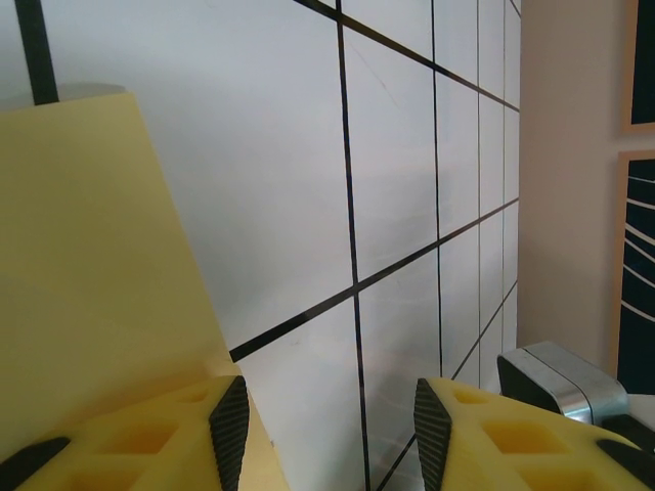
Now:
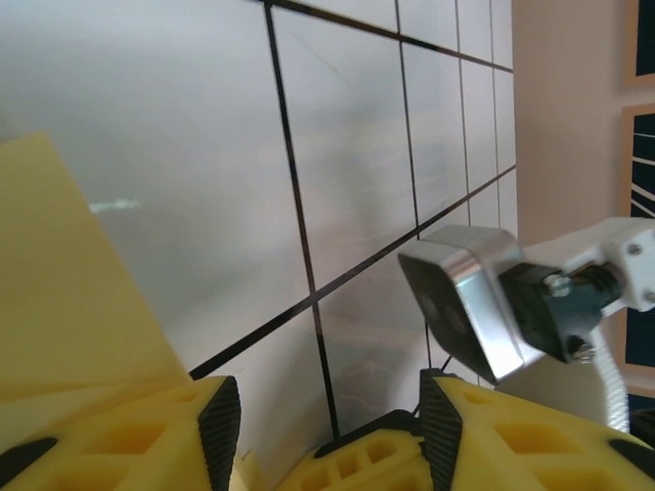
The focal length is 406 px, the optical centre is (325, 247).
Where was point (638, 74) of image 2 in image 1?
[633, 122]
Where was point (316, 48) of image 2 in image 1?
[373, 67]
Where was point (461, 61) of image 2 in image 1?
[479, 95]
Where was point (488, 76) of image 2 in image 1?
[500, 113]
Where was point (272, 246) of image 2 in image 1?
[328, 244]
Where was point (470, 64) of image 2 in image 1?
[486, 99]
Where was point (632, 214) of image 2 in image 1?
[626, 253]
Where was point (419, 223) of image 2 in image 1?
[439, 237]
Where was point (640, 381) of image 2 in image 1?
hidden
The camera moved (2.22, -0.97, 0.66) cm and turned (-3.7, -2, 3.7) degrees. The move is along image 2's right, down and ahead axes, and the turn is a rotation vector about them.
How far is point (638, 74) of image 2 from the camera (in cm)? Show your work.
In image 1: (633, 122)
Lens distortion: small
With the camera's turn undone = (633, 122) rotated by (3.7, 2, -3.7) degrees = (654, 67)
Disparity in x = 654 − 638 = 16 px
Pixels from centre = 654 − 325 = 329 px
Depth = (focal length × move right − pixels from centre × move ahead) ÷ disparity = (406 × 2.22 − 329 × 0.66) ÷ 16 = (901.32 − 217.14) ÷ 16 = 684.18 ÷ 16 = 42.8 cm
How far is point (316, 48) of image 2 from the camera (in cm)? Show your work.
In image 1: (373, 67)
Lens distortion: small
With the camera's turn undone = (373, 67) rotated by (3.7, 2, -3.7) degrees = (376, 30)
Disparity in x = 376 − 316 = 60 px
Pixels from centre = 376 − 325 = 51 px
Depth = (focal length × move right − pixels from centre × move ahead) ÷ disparity = (406 × 2.22 − 51 × 0.66) ÷ 60 = (901.32 − 33.66) ÷ 60 = 867.66 ÷ 60 = 14.5 cm
